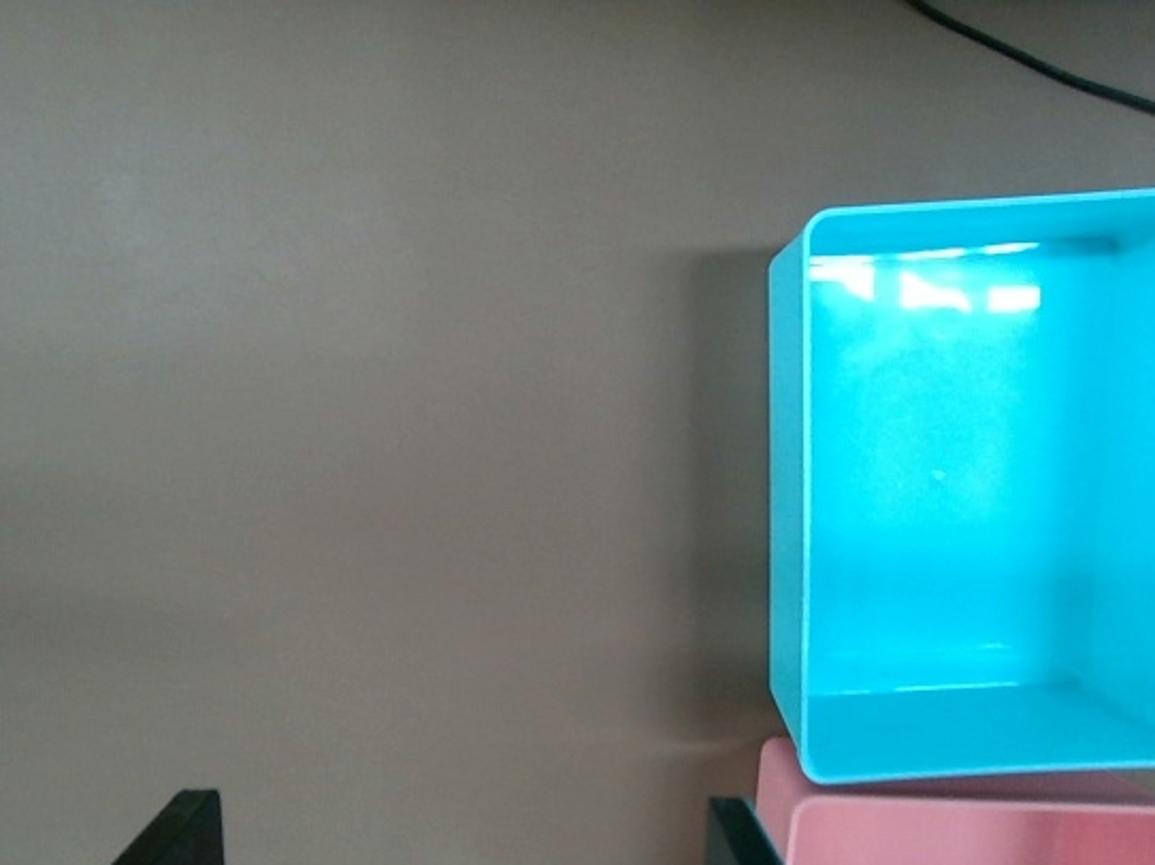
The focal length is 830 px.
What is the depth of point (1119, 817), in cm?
53.7
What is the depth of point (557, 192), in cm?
51.5
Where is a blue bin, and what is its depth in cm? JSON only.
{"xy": [985, 363], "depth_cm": 53.3}
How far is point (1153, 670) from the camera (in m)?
0.506
